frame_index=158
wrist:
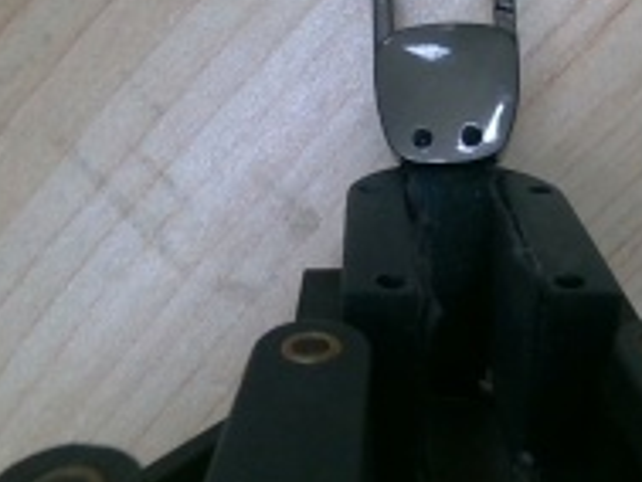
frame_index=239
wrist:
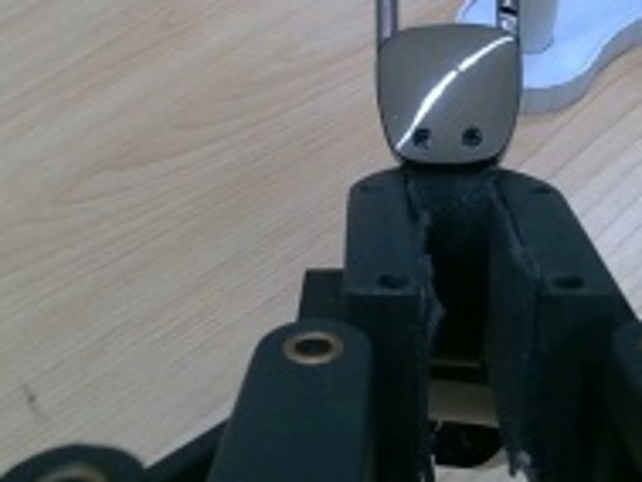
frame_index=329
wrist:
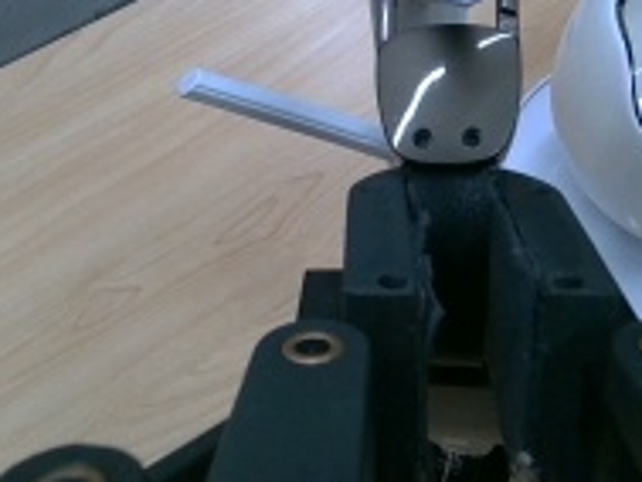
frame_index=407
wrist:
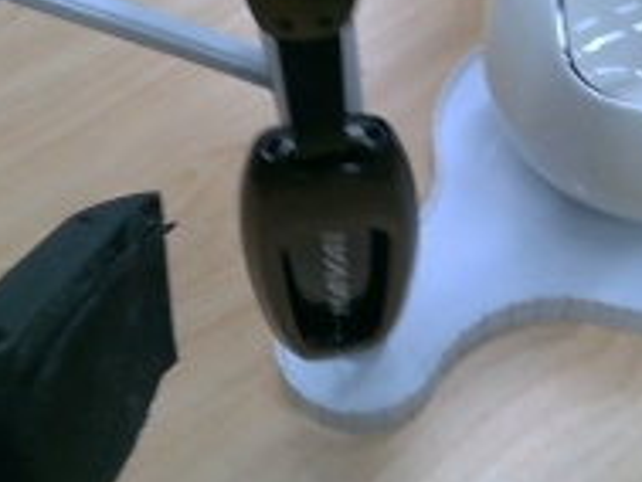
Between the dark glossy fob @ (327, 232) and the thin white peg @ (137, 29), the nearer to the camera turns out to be the thin white peg.
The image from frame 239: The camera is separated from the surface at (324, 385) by 6.9 cm.
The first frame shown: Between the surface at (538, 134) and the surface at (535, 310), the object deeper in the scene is the surface at (538, 134).
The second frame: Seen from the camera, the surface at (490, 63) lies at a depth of 11.3 cm.
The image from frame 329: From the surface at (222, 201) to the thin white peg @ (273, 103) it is 18.9 cm.
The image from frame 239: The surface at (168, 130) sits 29.4 cm from the camera.
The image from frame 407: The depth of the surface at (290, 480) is 24.4 cm.
